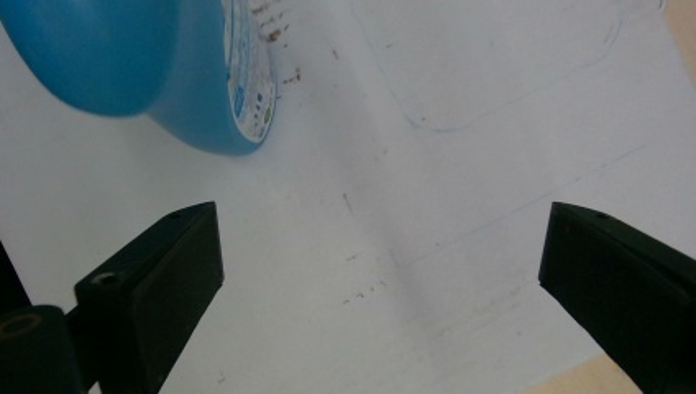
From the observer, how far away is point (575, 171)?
258 mm

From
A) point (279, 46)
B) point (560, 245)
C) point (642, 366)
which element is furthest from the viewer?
point (279, 46)

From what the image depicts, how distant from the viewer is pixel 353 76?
0.257 meters

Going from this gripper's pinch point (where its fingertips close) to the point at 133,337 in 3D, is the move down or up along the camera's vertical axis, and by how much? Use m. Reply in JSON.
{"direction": "down", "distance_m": 0.018}

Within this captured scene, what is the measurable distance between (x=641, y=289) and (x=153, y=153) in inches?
10.89

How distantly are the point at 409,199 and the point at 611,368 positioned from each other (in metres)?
0.194

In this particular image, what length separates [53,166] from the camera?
0.256 m

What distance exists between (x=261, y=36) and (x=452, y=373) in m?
0.280

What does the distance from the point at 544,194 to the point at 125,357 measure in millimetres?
269

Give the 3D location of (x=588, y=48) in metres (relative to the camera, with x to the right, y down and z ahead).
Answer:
(0.175, -0.108, 0.257)

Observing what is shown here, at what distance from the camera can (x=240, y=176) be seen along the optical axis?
257 millimetres

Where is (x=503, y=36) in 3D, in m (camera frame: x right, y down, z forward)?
(0.113, -0.116, 0.257)

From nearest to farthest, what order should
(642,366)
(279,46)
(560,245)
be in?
(642,366), (560,245), (279,46)

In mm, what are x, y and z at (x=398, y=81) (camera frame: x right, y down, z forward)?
(37, -83, 257)

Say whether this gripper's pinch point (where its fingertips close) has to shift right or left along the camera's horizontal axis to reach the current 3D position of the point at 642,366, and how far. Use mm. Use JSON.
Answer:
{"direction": "right", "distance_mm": 50}

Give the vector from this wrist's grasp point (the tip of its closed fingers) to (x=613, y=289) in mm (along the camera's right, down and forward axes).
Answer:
(48, 13, -37)

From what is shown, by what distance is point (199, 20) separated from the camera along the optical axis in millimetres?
123

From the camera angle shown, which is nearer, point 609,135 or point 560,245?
point 560,245

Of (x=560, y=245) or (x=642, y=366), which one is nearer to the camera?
(x=642, y=366)

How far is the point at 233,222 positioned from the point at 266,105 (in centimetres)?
8.7

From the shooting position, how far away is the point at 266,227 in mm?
258

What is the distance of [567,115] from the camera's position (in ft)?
0.846

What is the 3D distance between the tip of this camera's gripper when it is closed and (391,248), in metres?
0.151

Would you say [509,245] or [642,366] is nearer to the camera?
[642,366]

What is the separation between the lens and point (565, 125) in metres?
0.258

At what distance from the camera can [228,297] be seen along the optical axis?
25.9 centimetres

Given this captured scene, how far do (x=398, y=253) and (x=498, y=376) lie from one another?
117 millimetres
